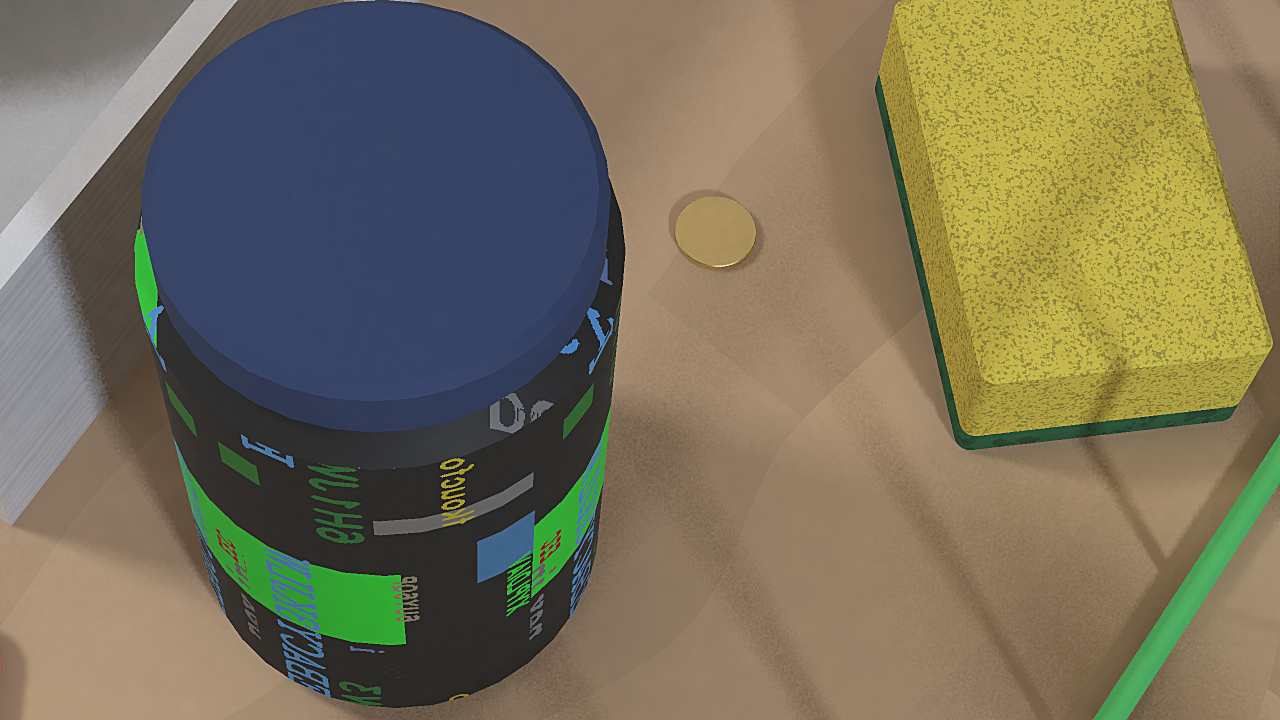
So which is further, the sponge at (x=1067, y=219) or the jar at (x=386, y=343)?
(1) the jar (2) the sponge
=> 2
Can you tell me whether the coin at (x=715, y=233) or the spot at pixel (x=278, y=242) is closer to the camera?
(1) the coin at (x=715, y=233) (2) the spot at pixel (x=278, y=242)
=> 2
Straight-line distance, the jar at (x=386, y=343) to the coin at (x=715, y=233)?
(1) 8.8 cm (2) 18.2 cm
=> 2
From this vantage point, how far off is the spot at pixel (x=172, y=646)?
(1) 51.6 cm (2) 23.8 cm (3) 241.6 cm (4) 111.6 cm
=> 1
What distance is the spot at pixel (x=272, y=10) from the camera at?
(1) 24.2 cm (2) 110.6 cm (3) 236.5 cm (4) 51.7 cm
=> 4
Which is farther out, the spot at pixel (x=1263, y=139) or the spot at pixel (x=498, y=637)?
(1) the spot at pixel (x=498, y=637) (2) the spot at pixel (x=1263, y=139)
=> 2
If I'm looking through this camera, how far away is the spot at pixel (x=227, y=7)?
(1) 26.9 cm (2) 49.8 cm
=> 2
In this picture, how far from the camera is the spot at pixel (x=863, y=346)?
(1) 109.9 cm (2) 55.6 cm
=> 2
